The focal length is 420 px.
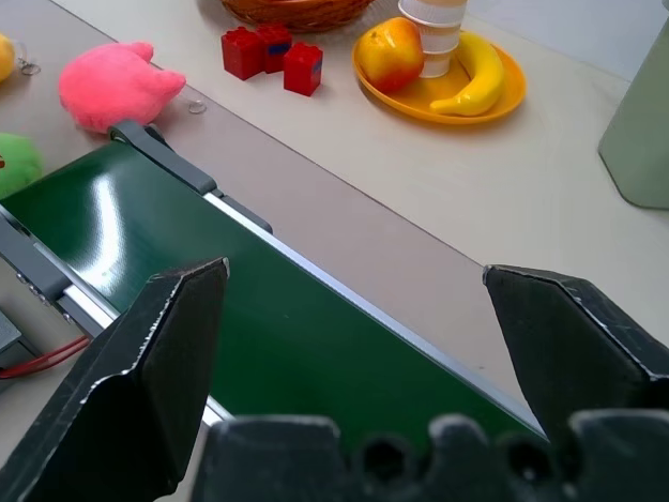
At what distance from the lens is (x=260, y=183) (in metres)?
0.355

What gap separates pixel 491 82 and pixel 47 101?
42.6 cm

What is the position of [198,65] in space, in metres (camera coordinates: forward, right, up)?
(0.445, -0.145, 0.198)

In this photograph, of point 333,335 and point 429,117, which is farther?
point 429,117

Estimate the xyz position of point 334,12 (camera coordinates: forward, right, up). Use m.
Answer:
(0.476, 0.000, 0.272)

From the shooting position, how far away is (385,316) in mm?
210

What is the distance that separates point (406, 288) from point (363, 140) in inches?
6.47

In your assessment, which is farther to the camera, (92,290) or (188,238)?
(188,238)

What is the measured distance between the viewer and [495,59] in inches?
17.52

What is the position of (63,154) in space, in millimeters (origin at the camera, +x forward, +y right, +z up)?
(343, -224, 80)

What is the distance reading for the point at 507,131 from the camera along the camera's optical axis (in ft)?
1.424

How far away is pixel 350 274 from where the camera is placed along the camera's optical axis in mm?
310

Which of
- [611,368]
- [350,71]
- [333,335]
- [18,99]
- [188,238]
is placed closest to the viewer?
[611,368]

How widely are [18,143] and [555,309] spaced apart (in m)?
0.351

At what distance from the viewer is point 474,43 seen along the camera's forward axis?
0.467 metres

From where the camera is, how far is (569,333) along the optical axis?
7.2 cm

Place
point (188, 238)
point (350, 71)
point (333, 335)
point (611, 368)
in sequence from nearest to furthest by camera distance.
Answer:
point (611, 368), point (333, 335), point (188, 238), point (350, 71)

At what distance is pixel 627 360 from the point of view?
61 millimetres

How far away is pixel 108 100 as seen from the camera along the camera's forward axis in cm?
33.6

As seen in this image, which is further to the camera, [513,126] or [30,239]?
[513,126]

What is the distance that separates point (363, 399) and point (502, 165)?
11.83 inches

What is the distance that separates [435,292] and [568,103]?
324mm

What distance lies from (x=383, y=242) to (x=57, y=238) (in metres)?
0.217
